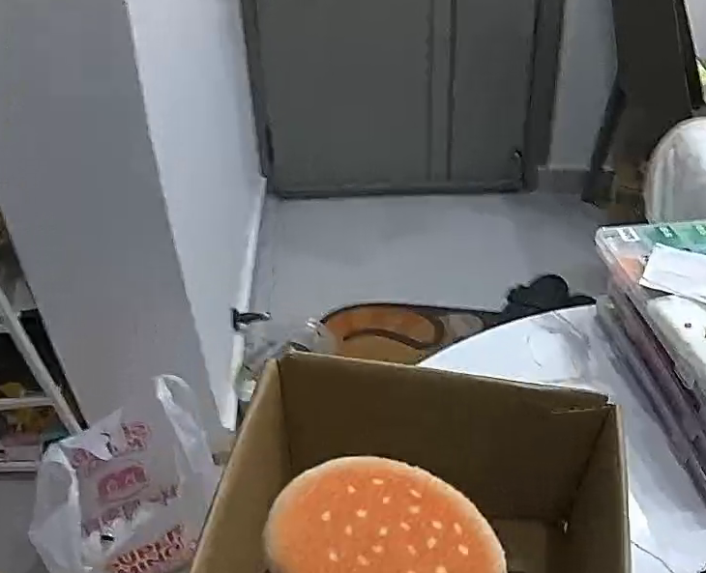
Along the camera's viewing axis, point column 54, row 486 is 0.901 meters out.
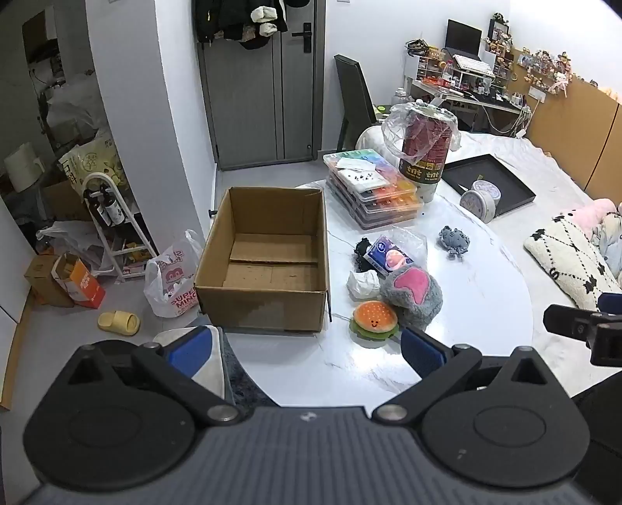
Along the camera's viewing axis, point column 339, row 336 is 0.386 meters out.
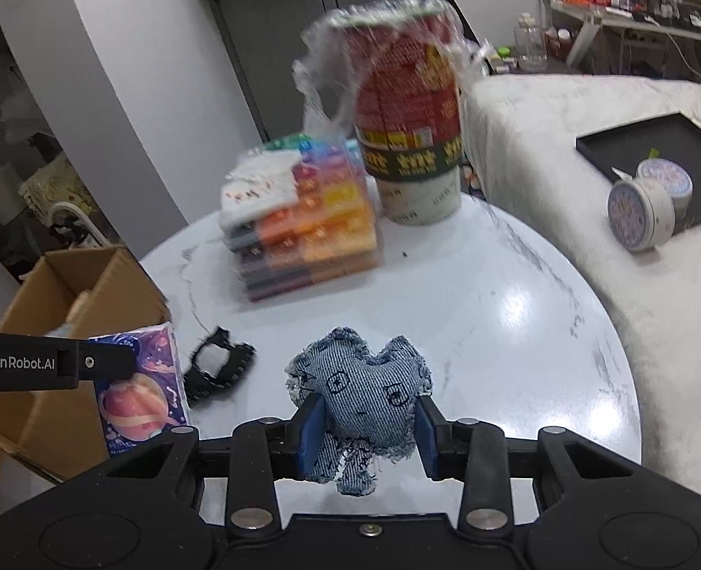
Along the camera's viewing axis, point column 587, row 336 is 0.263 meters out.
